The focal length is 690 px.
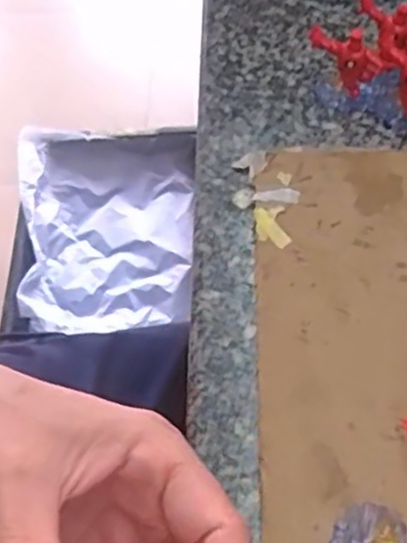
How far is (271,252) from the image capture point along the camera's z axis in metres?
0.34

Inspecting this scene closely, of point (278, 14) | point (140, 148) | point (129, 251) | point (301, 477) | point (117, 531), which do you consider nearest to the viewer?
point (117, 531)

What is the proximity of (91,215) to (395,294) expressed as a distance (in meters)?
0.86

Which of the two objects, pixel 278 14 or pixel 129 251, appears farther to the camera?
pixel 129 251

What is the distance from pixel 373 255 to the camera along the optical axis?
0.34 meters

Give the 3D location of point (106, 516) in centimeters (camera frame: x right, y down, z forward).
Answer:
(-3.0, 7.6, 22.1)

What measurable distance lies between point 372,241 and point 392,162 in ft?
0.19

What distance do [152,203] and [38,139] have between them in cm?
23.1

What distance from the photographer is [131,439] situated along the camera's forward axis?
0.21 meters

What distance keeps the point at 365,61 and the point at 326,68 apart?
0.177 feet

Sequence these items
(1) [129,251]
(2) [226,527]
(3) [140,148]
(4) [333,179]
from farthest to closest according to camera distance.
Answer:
(3) [140,148]
(1) [129,251]
(4) [333,179]
(2) [226,527]

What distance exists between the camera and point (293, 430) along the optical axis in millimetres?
287

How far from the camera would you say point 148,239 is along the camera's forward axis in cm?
109.7

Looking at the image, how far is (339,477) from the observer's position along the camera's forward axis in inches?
10.83

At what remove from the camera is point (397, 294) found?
32.5 centimetres

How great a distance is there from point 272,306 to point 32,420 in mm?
146

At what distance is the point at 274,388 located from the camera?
300 mm

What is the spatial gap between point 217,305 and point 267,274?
0.096 ft

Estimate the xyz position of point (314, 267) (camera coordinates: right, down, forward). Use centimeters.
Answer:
(5.4, -0.2, 33.4)

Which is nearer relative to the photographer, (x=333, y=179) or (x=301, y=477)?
(x=301, y=477)

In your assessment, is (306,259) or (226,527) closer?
(226,527)

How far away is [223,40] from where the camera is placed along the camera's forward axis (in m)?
0.45

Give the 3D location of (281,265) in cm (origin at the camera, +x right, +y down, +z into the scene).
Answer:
(3.8, -0.3, 33.7)
